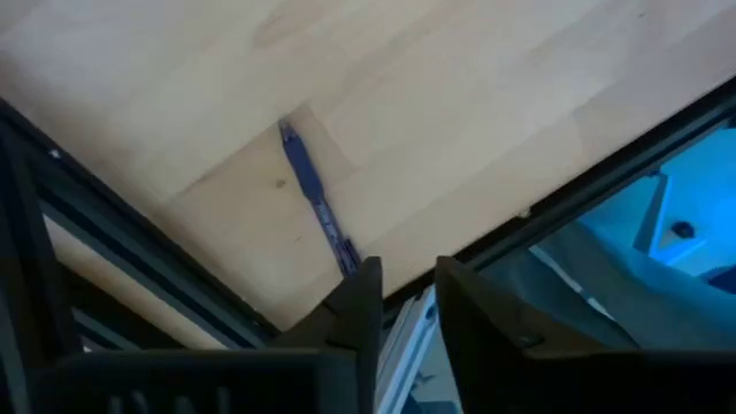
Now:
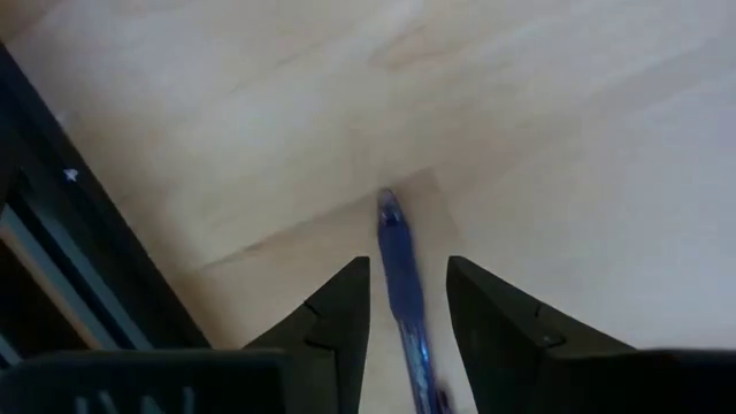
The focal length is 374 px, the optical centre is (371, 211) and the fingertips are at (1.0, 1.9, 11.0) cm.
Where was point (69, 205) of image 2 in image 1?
[72, 180]
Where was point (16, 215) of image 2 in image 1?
[48, 203]
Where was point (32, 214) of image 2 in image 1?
[57, 197]
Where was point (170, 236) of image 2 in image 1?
[140, 184]
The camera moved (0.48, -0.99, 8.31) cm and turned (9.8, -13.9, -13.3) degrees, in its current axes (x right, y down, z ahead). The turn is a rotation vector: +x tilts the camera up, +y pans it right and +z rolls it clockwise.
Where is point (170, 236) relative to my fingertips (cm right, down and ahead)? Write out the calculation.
In image 1: (140, 184)
Lens distortion: small
Corrected for the turn = (140, 184) rotated by (-9.8, 13.9, 13.3) degrees = (255, 210)
Parallax in x = 255 - 170 = 85 px
Pixels from centre = 255 - 371 = -116 px
Depth = (focal length × move right - pixels from centre × move ahead) / parallax = (374 × 0.48 - (-116) × 8.31) / 85 = (179.52 - (-963.96)) / 85 = 1143.48 / 85 = 13.5 cm
Right of the camera = (x - centre x) × depth / focal length = (170 - 371) × 13.5 / 374 = -7.3 cm
Down from the camera = (y - centre y) × depth / focal length = (236 - 211) × 13.5 / 374 = 0.9 cm
From the fingertips = (right, down, depth) - fingertips = (-7.3, 0.9, 13.5) - (1.0, 1.9, 11.0) = (-8.3, -1.0, 2.5) cm
Is that point where the fingertips would close? no
